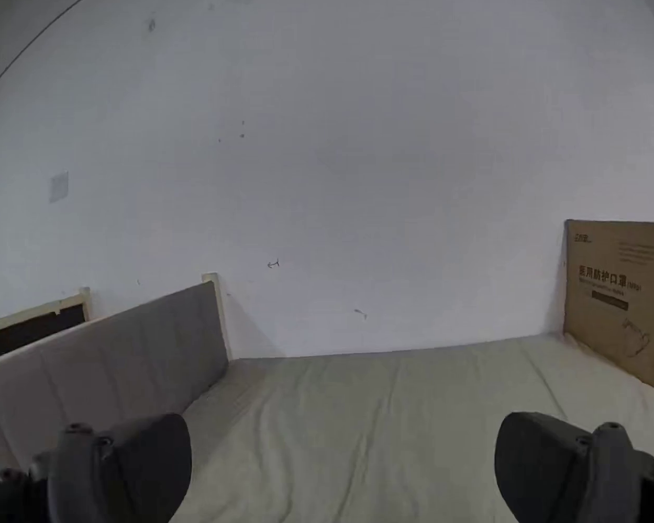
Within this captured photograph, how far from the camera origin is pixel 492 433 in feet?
1.768

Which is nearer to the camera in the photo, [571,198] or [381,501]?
[381,501]

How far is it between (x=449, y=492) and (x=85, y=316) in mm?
1783

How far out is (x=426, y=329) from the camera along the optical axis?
3.684ft

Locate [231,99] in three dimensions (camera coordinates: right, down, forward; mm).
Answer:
(-413, -700, 1130)

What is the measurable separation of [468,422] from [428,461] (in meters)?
0.172

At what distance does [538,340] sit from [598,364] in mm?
319

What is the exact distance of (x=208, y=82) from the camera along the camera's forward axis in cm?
113.6

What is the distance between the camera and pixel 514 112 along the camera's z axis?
97.5 cm

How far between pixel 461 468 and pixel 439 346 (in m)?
0.687

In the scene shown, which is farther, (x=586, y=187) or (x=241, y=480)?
(x=586, y=187)

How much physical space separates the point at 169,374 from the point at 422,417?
734mm

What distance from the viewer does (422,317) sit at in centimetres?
112.1

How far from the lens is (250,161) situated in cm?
114.9

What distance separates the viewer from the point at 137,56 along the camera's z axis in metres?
1.159

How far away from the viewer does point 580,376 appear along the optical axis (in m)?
0.658

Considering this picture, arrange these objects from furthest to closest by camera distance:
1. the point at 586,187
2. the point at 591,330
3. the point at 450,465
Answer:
the point at 586,187
the point at 591,330
the point at 450,465

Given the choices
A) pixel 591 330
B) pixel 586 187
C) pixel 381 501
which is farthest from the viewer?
pixel 586 187

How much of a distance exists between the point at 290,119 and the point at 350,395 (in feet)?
3.386

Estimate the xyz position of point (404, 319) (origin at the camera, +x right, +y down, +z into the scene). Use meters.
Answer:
(0.305, 0.226, 1.132)

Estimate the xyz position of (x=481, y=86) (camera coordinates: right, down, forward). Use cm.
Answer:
(61.7, -73.0, 98.3)

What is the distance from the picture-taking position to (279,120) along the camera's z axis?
3.657ft
